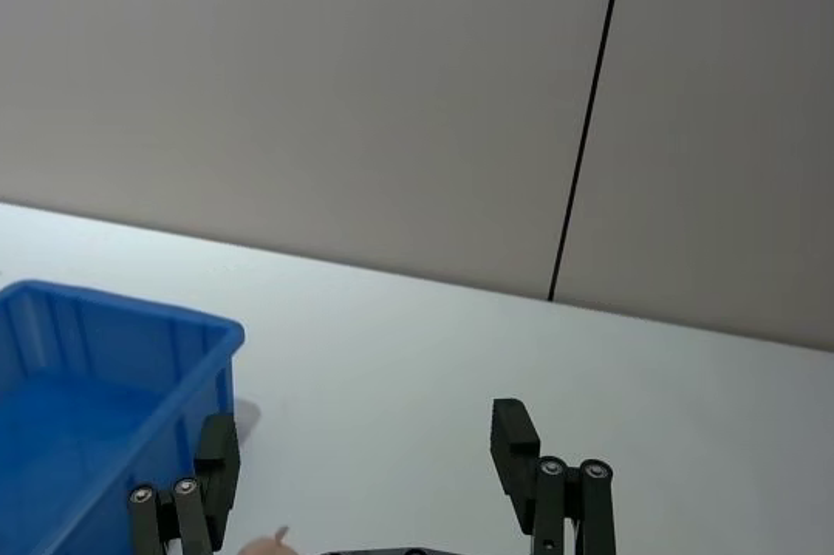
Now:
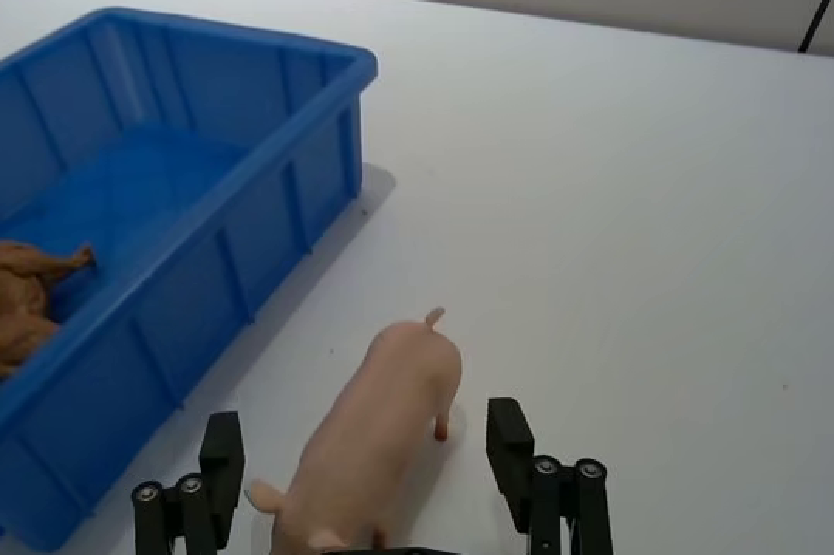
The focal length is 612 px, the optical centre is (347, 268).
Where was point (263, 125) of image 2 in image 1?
[154, 373]
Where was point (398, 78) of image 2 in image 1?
[262, 322]
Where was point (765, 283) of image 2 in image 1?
hidden
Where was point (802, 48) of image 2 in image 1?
[550, 296]
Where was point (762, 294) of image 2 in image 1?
hidden
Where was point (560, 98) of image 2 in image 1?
[386, 338]
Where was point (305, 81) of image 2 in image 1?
[190, 342]
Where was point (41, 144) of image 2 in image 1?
out of view
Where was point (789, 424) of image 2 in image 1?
out of view
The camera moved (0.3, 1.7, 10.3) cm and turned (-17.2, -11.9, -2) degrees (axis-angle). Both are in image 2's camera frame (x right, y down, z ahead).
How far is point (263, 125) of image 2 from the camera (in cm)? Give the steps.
Same point in image 1: (154, 373)
Lens distortion: small
With the camera's turn undone = (154, 373) rotated by (17.2, 11.9, 2) degrees = (288, 182)
Disparity in y = 182 - 125 = 57 px
Pixels from centre = 182 - 268 = -86 px
Depth = (focal length * move down - pixels from centre * move ahead) / disparity = (612 * 1.7 - (-86) * 10.3) / 57 = (1040.4 - (-885.8)) / 57 = 1926.2 / 57 = 33.8 cm
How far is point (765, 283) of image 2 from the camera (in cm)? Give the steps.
Same point in image 1: hidden, so can't triangulate
Depth: about 25.7 cm
